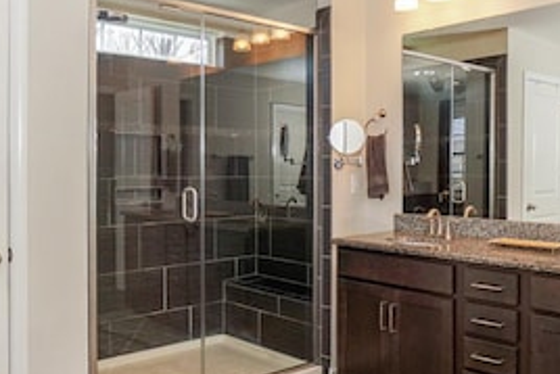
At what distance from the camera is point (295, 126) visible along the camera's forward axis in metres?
3.91

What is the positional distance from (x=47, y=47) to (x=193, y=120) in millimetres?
1109

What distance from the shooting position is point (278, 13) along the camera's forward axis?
468 cm

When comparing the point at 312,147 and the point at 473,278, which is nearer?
the point at 473,278

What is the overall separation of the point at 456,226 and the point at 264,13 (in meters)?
2.32

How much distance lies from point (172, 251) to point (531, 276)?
79.2 inches

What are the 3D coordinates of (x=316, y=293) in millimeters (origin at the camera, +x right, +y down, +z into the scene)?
(230, 659, 3853)

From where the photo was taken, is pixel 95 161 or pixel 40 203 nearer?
pixel 40 203

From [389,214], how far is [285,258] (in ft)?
2.38

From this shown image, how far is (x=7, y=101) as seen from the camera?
8.19 ft

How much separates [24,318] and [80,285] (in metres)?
0.26

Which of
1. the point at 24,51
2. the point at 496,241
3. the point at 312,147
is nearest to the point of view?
the point at 24,51

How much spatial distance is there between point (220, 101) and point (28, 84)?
133cm

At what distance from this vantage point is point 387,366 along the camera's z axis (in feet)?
10.2

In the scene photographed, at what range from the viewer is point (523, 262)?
2549 mm

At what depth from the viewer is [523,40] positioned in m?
3.08

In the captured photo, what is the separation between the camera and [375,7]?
3.77m

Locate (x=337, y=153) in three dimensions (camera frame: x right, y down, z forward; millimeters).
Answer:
(350, -200, 3759)

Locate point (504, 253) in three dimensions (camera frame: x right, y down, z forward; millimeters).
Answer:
(1004, 299, 2756)

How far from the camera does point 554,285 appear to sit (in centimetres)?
244

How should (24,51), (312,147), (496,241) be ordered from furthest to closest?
(312,147), (496,241), (24,51)

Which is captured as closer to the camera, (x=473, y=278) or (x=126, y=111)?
(x=473, y=278)

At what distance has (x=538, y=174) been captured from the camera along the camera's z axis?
3033 mm
